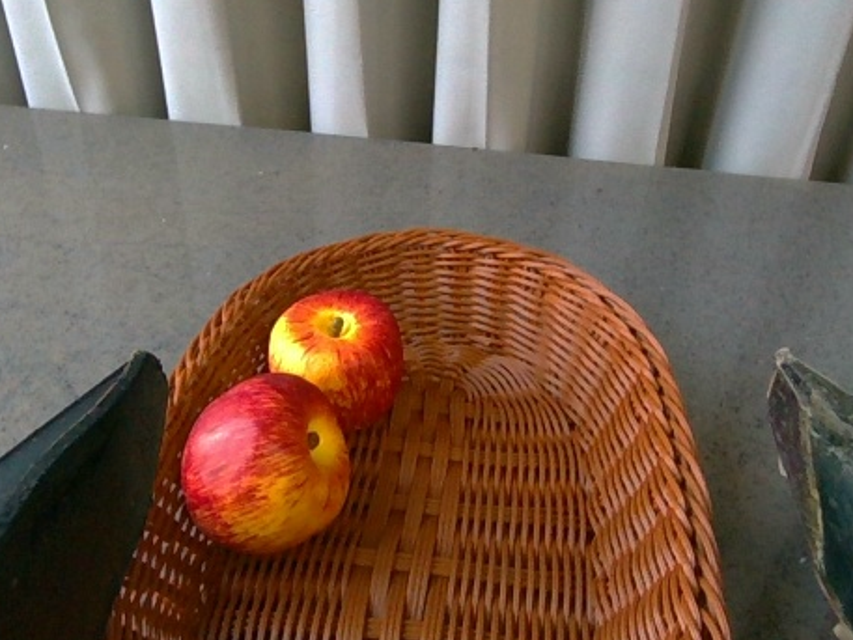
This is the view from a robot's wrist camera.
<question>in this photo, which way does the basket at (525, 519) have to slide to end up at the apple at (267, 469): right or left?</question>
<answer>left</answer>
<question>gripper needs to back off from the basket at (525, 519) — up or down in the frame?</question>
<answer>up</answer>
